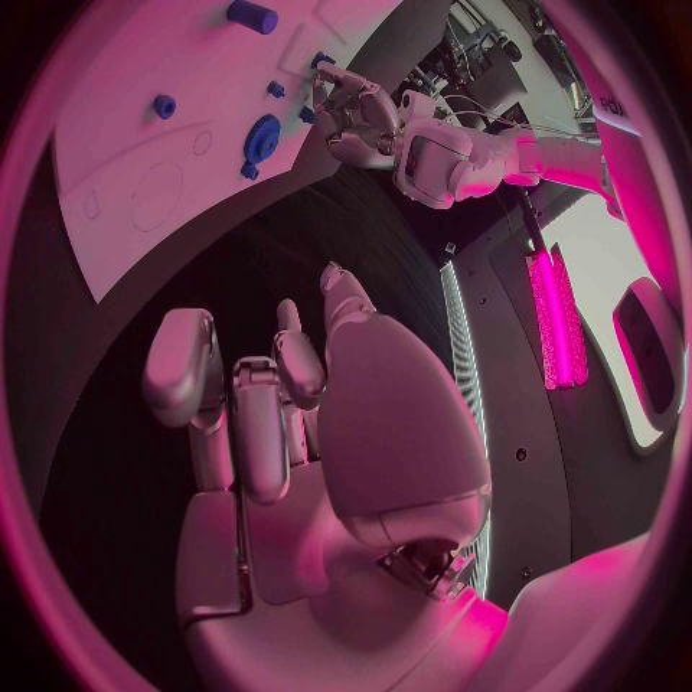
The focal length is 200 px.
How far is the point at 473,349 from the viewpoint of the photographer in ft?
5.034

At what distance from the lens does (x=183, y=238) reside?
0.207m

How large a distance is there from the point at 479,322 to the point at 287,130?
2.002 m

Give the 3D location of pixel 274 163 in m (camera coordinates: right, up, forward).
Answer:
(-0.119, 0.264, 0.281)

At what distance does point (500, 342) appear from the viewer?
1328 mm

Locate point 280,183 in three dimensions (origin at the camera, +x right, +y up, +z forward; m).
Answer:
(-0.140, 0.303, 0.382)

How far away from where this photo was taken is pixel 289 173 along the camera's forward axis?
0.381m

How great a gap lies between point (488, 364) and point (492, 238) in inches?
62.47

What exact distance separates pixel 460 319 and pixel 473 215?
4.531 ft

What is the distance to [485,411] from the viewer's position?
1.194 m

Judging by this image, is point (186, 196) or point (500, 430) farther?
point (500, 430)

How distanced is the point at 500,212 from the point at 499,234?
429mm

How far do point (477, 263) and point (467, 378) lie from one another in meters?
1.343

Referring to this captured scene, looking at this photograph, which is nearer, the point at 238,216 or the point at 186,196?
the point at 186,196

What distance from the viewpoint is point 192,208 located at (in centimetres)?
17.6

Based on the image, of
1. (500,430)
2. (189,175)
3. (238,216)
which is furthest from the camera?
(500,430)

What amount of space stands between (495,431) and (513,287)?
1174mm

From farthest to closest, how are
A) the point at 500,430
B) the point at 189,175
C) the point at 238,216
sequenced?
the point at 500,430 > the point at 238,216 > the point at 189,175

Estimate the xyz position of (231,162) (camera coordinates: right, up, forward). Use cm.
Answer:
(-14.0, 18.8, 18.3)

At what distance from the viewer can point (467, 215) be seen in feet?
7.007

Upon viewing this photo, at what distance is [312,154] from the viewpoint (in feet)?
1.324

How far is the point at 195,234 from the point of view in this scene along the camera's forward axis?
0.749ft
